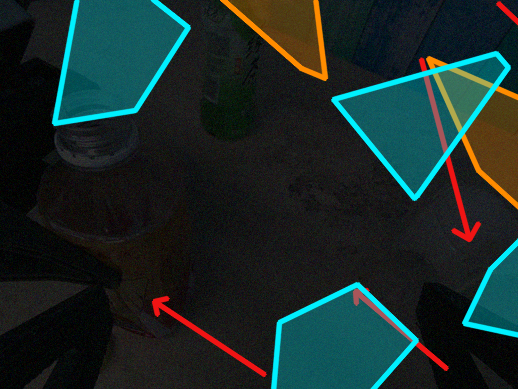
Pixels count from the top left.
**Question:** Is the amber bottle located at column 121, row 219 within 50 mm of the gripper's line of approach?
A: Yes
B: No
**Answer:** B

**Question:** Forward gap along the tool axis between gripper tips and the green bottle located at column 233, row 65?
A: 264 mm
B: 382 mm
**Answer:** A

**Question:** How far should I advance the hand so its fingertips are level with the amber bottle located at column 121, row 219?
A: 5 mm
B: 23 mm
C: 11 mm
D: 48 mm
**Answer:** D

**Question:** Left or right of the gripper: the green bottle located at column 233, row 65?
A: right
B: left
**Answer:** B

